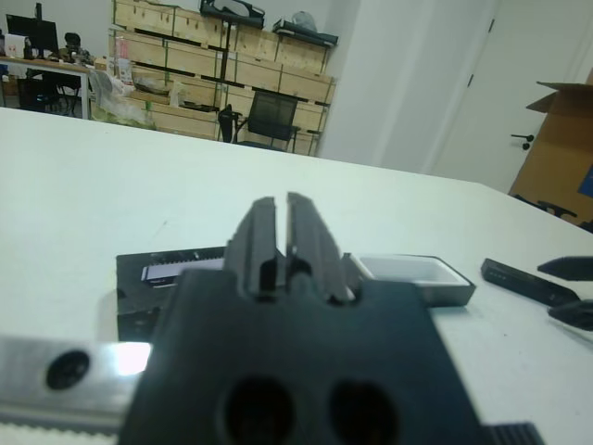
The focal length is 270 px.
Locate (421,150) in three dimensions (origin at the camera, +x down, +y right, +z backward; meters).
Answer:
(-0.619, 1.188, -2.307)

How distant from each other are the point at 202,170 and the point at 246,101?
1638 millimetres

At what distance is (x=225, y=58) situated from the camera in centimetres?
185.7

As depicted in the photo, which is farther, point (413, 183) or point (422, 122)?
point (422, 122)

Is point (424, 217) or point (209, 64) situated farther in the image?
point (209, 64)

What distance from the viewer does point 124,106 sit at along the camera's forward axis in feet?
5.43

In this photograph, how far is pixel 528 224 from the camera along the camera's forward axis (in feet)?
1.79

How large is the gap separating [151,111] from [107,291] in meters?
1.88

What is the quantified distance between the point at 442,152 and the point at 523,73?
0.73 metres

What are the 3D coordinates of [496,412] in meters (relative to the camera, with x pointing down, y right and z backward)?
(0.106, 0.122, -0.150)

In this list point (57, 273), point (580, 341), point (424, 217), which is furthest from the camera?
point (424, 217)

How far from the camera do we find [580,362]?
0.652 feet

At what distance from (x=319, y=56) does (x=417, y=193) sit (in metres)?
1.86

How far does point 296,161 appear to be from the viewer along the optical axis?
668 mm

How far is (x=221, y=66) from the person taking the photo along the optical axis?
6.131 feet

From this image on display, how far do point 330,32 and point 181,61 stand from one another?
3.734 feet

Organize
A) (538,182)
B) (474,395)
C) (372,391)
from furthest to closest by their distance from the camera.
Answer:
(538,182)
(474,395)
(372,391)

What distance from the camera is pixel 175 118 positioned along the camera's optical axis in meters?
1.82

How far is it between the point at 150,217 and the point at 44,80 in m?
2.94

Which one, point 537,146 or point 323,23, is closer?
point 537,146

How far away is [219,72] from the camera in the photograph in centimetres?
187.4

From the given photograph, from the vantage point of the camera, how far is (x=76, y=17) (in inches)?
93.25

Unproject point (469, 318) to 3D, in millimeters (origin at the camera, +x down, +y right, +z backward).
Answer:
(79, 158, -228)
